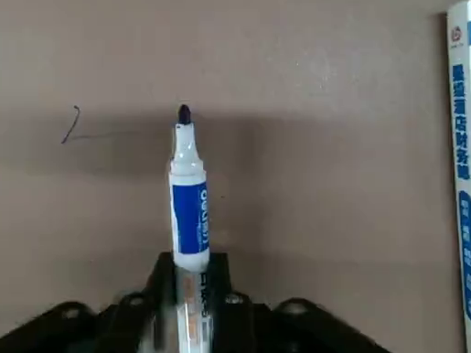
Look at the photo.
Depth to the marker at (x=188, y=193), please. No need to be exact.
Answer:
Roughly 13 centimeters.
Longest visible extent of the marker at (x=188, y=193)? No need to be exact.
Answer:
About 7 centimeters, I think.
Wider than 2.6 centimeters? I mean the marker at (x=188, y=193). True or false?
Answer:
False.
